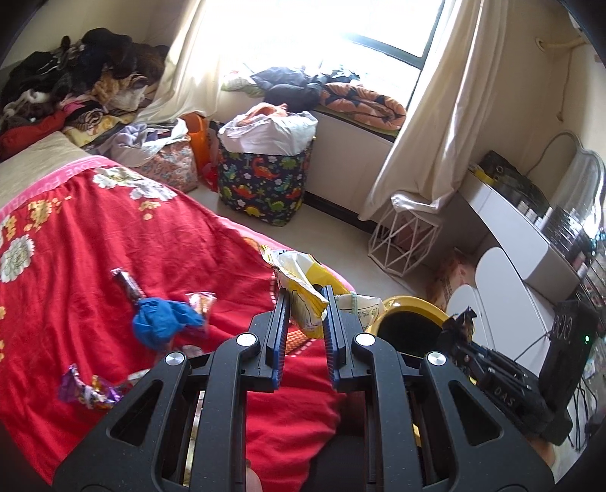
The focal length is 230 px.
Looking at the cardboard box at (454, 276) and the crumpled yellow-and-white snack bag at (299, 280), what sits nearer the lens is the crumpled yellow-and-white snack bag.
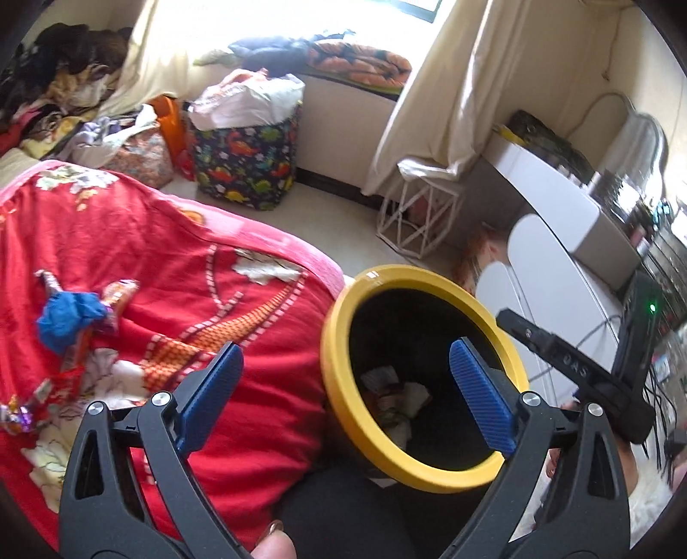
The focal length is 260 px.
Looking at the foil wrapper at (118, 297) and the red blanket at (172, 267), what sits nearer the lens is the foil wrapper.
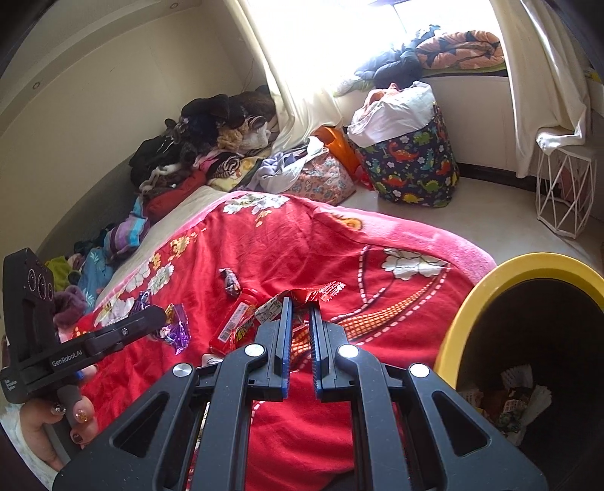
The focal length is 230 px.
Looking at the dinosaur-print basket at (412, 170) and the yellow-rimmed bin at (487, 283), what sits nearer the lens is the yellow-rimmed bin.
